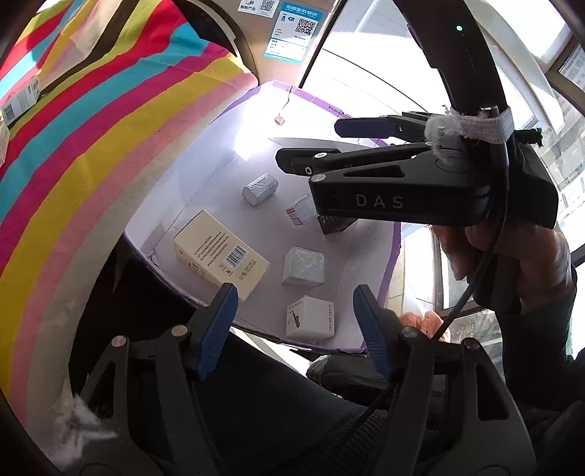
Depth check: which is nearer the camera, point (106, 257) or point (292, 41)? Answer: point (106, 257)
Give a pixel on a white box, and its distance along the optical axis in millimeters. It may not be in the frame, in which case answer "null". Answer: (311, 318), 231 millimetres
